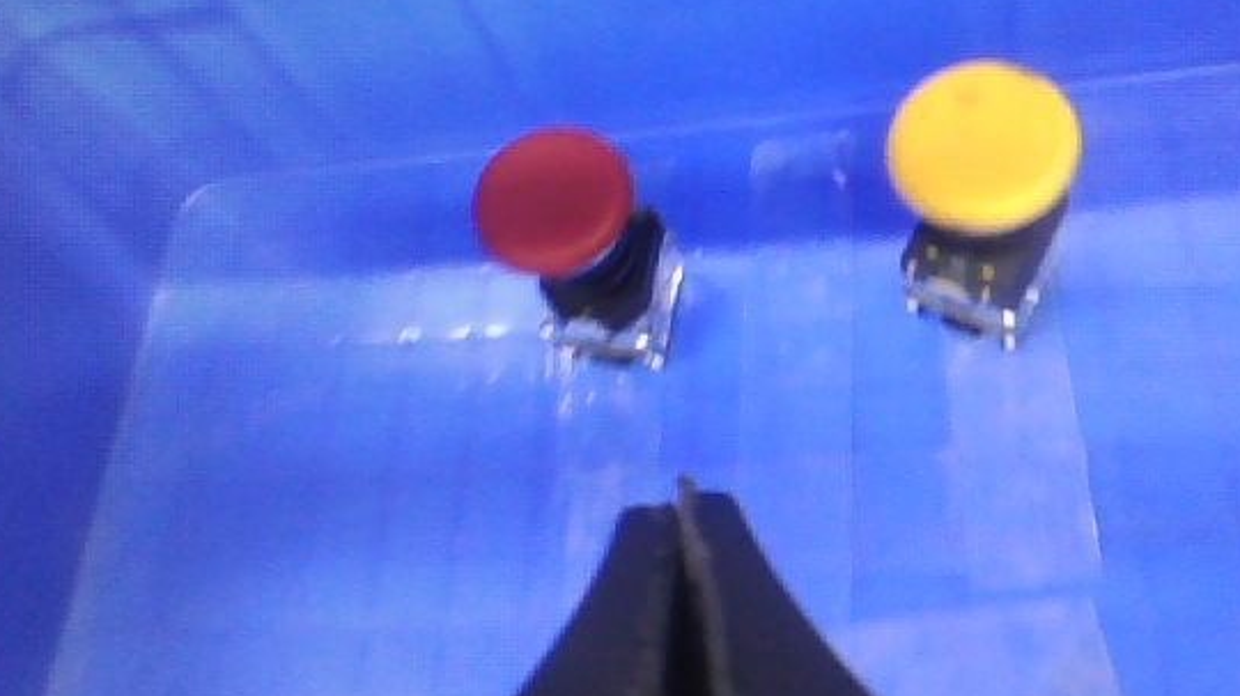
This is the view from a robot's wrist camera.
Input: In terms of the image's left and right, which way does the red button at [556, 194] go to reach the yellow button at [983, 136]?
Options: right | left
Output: right
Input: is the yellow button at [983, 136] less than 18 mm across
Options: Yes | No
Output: No
